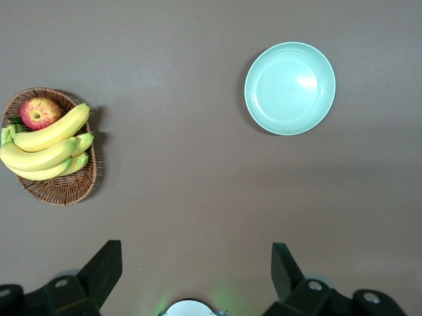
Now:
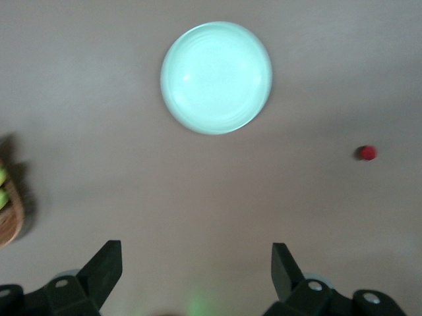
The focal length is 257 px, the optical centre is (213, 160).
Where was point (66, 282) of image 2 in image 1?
on the gripper
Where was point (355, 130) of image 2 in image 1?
[397, 152]
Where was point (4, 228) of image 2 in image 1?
[75, 188]
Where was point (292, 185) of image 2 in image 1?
[333, 192]
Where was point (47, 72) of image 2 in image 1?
[147, 60]
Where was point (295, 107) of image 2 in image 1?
[349, 124]
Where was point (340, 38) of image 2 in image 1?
[397, 72]
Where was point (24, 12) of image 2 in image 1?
[143, 11]
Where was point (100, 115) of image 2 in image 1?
[182, 103]
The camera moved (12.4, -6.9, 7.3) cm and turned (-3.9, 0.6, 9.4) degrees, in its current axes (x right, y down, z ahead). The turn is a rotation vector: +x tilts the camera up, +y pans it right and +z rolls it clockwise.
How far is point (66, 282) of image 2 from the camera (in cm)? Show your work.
In image 1: it moves with the camera, so can't triangulate
Depth by eye: about 10.4 cm
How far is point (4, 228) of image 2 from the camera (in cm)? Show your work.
In image 1: (75, 188)
Lens distortion: small
Without the rotation = (75, 188) rotated by (3.9, -0.6, -9.4) degrees = (78, 193)
Disparity in x = 78 - 4 = 74 px
Pixels from centre = 78 - 213 = -135 px
Depth = (focal length * move right - pixels from centre * move ahead) / disparity = (257 * 12.4 - (-135) * 7.3) / 74 = (3186.8 - (-985.5)) / 74 = 4172.3 / 74 = 56.4 cm
